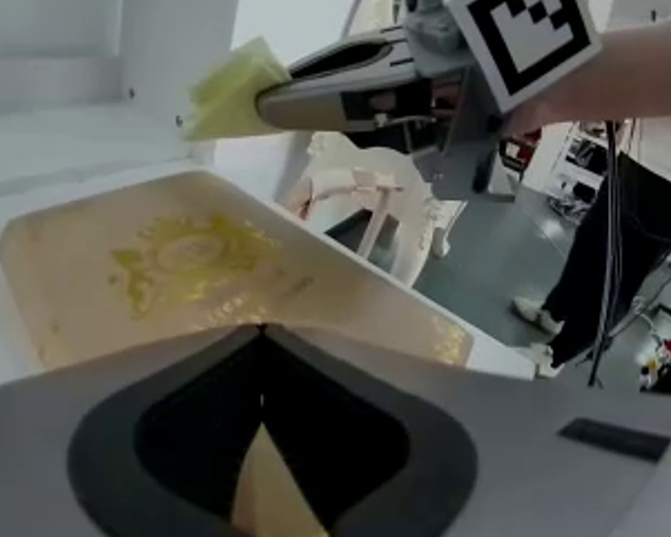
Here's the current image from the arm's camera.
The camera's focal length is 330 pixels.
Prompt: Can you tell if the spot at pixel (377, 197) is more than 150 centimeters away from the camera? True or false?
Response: False

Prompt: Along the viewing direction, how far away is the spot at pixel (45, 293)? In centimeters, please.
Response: Approximately 12.2 centimeters

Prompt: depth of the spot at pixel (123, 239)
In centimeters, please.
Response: Approximately 16.1 centimeters

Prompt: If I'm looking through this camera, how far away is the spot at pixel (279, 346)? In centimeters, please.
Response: Approximately 10.5 centimeters

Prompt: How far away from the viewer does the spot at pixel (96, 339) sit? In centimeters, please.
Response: Approximately 11.8 centimeters

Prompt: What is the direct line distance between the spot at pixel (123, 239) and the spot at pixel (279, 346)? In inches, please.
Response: Approximately 4.6 inches

